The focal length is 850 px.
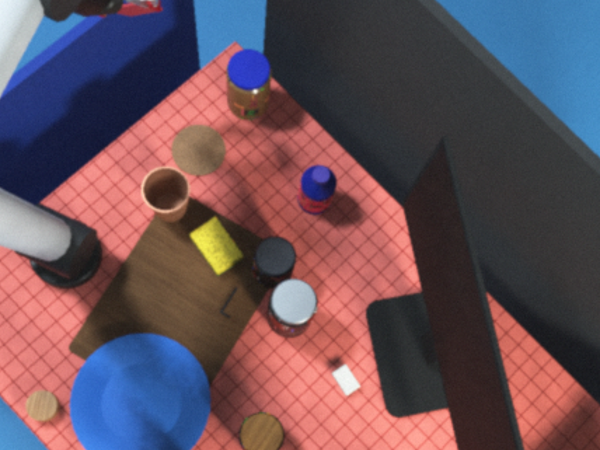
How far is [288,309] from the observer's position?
141.9 cm

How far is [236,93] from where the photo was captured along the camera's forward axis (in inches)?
61.42

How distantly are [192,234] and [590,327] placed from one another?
0.766 m

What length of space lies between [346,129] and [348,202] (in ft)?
0.872

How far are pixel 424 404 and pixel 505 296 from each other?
39.3cm

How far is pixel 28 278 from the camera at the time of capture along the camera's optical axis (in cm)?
155.5

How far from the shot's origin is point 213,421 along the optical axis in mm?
1508

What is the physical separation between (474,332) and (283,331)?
40.2 centimetres

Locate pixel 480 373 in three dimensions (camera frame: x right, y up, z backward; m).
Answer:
(0.257, -0.212, -1.203)

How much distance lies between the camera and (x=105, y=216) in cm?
159.6

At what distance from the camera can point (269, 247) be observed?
148.6 cm

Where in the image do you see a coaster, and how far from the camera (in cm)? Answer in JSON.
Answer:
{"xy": [198, 150], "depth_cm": 164.0}

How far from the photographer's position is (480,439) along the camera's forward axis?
1.253 meters

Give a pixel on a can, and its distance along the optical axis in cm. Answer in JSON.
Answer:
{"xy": [274, 261], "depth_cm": 148.0}

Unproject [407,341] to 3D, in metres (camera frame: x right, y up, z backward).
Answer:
(0.198, -0.215, -1.562)

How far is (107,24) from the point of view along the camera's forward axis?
62.27 inches
